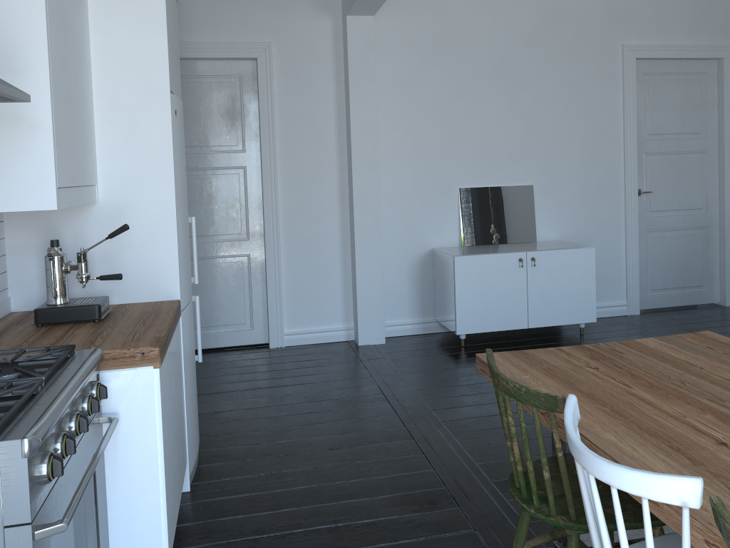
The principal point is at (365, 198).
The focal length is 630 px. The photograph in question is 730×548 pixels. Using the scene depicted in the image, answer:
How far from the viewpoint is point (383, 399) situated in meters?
3.90

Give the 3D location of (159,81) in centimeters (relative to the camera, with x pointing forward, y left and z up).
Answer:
(275, 90, 51)

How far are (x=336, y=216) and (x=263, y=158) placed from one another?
768 mm

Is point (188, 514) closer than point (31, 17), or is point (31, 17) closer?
point (31, 17)

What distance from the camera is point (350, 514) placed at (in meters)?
2.60

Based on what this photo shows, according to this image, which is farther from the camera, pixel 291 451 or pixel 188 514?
pixel 291 451

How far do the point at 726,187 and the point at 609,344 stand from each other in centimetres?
432

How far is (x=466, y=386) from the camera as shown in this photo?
4081 mm

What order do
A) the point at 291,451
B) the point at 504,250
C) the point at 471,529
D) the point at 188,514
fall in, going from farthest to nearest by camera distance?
1. the point at 504,250
2. the point at 291,451
3. the point at 188,514
4. the point at 471,529

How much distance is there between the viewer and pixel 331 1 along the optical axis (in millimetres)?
5145

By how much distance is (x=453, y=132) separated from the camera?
212 inches

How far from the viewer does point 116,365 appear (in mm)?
2013

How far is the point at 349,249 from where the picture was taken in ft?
17.2

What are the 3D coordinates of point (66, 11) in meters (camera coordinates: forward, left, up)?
(2.33, 1.11, 0.70)

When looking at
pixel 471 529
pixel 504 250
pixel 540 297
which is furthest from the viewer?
pixel 504 250

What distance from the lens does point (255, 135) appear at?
5116mm

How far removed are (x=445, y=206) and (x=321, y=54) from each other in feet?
5.42

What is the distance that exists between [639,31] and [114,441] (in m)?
5.47

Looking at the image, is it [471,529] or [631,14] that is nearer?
[471,529]

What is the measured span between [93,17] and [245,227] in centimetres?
265

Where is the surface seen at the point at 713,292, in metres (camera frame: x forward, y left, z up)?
(6.05, -3.36, -0.90)

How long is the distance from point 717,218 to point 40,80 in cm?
598

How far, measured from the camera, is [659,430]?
1652 mm
